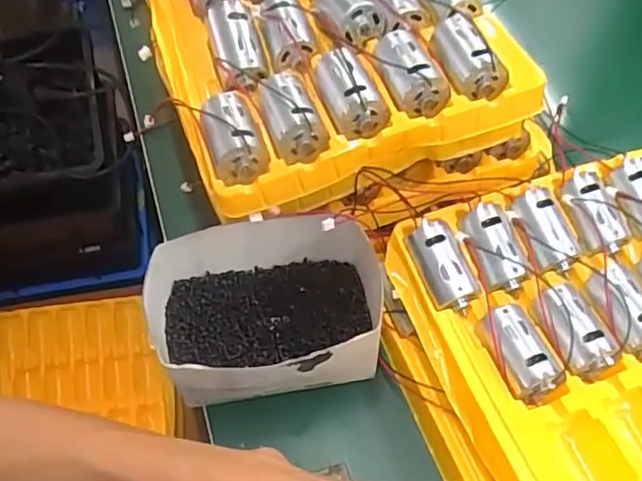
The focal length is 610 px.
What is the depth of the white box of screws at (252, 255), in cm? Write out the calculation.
Opposite edges: (143, 301), (384, 301)
True size ≈ 16.9 cm
Size in the image = 384 - 143 = 241 px
Distance = focal length × true size / size in the image = 610 × 16.9 / 241 = 42.8 cm
